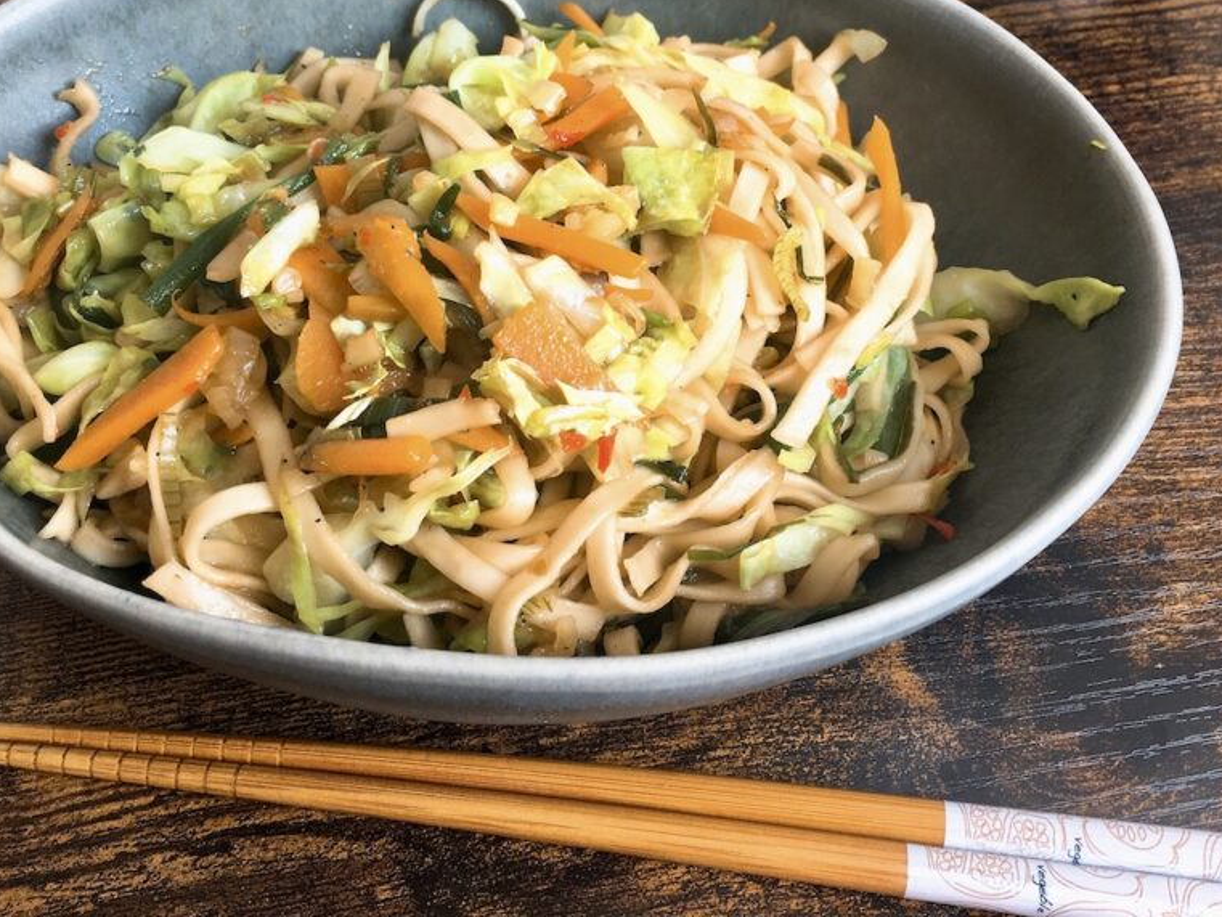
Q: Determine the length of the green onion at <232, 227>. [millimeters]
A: 44
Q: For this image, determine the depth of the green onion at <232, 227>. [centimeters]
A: 28.5
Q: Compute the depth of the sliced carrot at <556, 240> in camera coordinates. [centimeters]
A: 27.1
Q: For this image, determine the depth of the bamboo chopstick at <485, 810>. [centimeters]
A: 25.7
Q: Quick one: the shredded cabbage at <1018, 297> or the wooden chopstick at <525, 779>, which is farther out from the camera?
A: shredded cabbage
